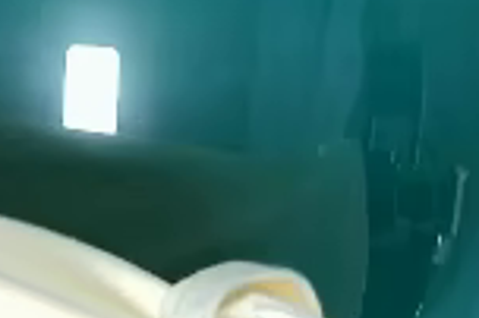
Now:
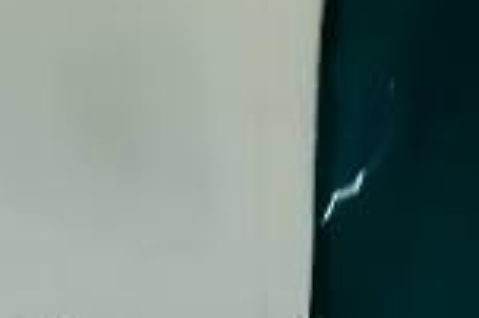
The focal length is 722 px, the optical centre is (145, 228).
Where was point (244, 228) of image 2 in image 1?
out of view
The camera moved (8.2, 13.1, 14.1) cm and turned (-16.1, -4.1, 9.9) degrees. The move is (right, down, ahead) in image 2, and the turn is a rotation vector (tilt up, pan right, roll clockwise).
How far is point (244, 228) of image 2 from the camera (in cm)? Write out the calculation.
In image 1: out of view, so can't triangulate
Depth by eye ≈ 28.0 cm
